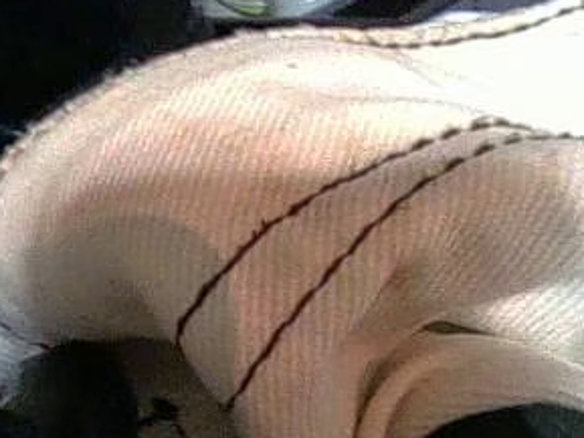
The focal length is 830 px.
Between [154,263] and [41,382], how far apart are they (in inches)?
0.79

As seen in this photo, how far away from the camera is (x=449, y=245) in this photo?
0.218 ft

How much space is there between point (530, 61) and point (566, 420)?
0.047m

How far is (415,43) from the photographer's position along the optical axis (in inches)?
3.79

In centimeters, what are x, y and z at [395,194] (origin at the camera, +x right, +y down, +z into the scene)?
(0.8, -0.2, 6.5)

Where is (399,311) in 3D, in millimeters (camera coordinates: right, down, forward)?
(8, 8, 66)

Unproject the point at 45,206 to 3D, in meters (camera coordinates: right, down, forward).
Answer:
(-0.024, -0.001, 0.078)

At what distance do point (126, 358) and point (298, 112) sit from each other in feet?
0.114

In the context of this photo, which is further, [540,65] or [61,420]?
[540,65]

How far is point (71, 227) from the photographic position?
0.244 feet

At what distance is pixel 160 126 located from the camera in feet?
0.237

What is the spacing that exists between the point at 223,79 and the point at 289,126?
0.033ft

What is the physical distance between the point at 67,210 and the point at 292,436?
0.030 meters

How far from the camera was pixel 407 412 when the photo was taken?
6.6 centimetres

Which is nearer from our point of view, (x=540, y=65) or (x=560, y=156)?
(x=560, y=156)

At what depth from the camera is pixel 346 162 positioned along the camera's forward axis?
0.218 feet

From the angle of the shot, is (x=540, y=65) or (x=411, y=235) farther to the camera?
(x=540, y=65)

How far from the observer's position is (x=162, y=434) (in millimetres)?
96

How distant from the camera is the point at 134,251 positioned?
0.069 metres

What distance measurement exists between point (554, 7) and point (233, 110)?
4.8 cm

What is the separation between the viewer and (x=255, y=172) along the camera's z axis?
2.61 inches
